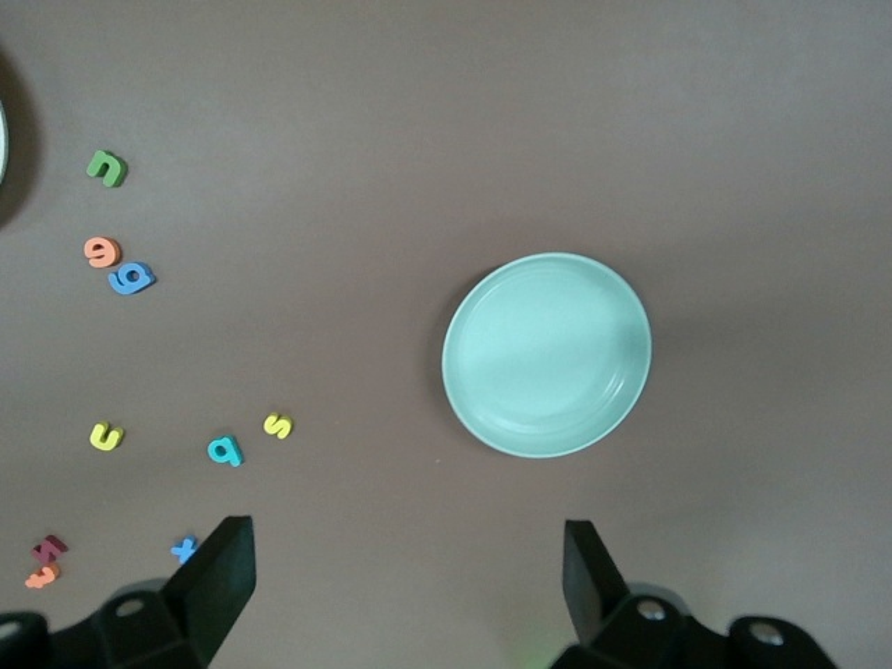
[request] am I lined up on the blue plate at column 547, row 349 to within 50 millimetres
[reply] no
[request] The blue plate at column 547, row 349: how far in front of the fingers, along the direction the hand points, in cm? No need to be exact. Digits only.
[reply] 36
